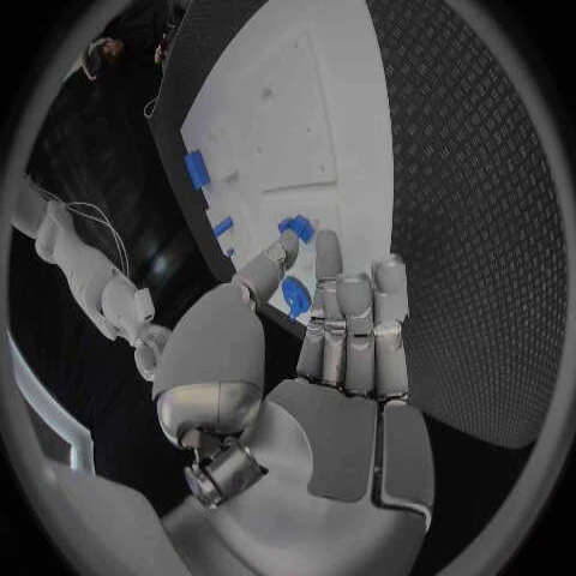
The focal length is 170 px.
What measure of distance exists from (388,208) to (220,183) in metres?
0.268

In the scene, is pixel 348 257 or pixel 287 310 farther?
pixel 287 310

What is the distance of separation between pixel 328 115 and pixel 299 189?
70mm

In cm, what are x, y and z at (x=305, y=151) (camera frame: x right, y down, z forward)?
(1.4, -10.0, 12.7)

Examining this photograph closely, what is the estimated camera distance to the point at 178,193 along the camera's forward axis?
459mm

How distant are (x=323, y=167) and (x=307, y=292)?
0.152 metres

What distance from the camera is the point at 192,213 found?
44.5 cm

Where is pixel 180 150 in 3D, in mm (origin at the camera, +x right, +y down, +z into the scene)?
(-273, -276, 292)

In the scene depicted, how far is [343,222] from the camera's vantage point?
152 millimetres

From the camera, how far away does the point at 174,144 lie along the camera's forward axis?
0.297m

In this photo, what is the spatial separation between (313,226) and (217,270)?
1.646ft

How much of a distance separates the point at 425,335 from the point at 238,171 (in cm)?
30.4

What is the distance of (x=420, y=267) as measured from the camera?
0.123m

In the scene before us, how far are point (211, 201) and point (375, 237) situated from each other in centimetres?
32.0

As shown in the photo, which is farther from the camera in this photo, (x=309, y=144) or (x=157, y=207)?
(x=157, y=207)

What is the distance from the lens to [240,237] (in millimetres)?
295

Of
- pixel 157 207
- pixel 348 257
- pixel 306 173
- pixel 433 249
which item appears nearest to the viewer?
pixel 433 249

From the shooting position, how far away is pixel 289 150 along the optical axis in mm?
136

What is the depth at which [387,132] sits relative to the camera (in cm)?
8.5

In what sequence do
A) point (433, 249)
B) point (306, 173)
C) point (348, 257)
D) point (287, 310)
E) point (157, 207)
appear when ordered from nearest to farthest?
point (433, 249)
point (306, 173)
point (348, 257)
point (287, 310)
point (157, 207)

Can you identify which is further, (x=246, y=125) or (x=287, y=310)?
(x=287, y=310)

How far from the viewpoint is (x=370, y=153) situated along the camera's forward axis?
0.102 m

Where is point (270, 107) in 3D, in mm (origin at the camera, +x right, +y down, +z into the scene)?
(-19, -141, 119)
